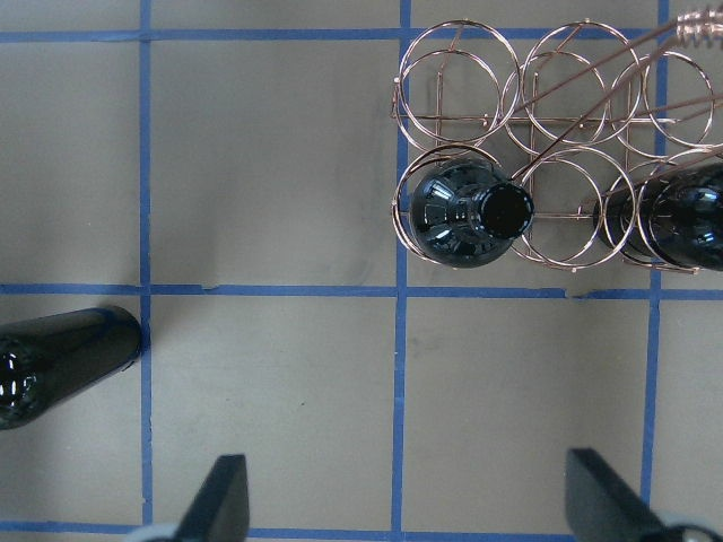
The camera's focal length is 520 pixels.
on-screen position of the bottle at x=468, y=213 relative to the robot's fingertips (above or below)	above
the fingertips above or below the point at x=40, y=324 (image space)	below
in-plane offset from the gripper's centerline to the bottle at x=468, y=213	right 4.0cm, then up 7.8cm
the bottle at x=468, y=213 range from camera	26.0cm
